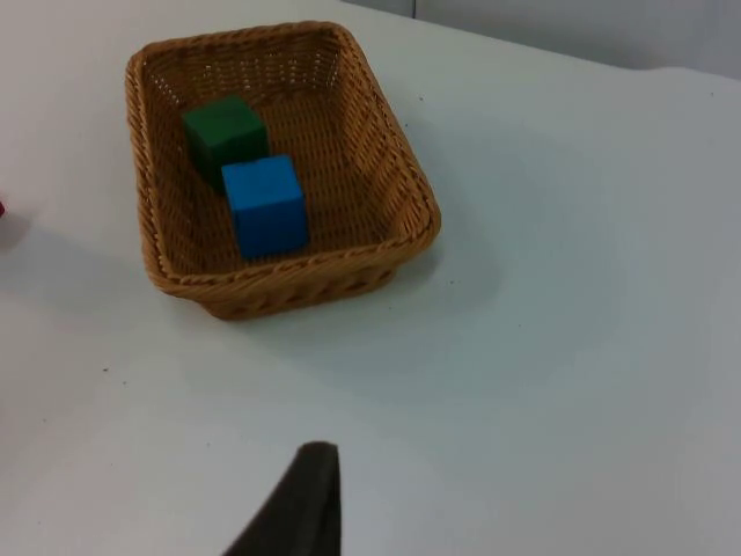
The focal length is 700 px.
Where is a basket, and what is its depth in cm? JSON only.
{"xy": [291, 284], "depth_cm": 45.3}
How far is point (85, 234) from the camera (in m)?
0.560
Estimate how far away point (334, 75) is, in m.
0.636
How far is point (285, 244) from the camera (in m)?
0.525
